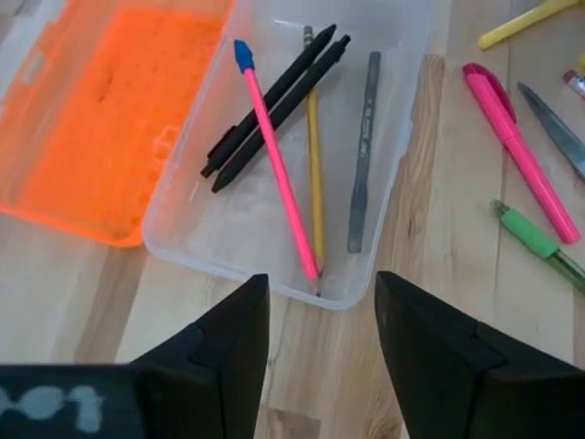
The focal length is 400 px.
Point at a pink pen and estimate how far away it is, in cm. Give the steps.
Location: (486, 87)
Endpoints: (473, 64), (574, 242)
Apparent size = sqrt((574 - 473)^2 + (242 - 64)^2) = 205 px
Actual size: about 13.6 cm
Distance = focal length * actual size / apparent size = 400 * 13.6 / 205 = 26.5 cm
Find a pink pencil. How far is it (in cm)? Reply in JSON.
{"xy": [243, 53], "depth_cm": 26.9}
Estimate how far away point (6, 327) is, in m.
0.256
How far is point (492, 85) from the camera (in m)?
0.271
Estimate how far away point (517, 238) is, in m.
0.242
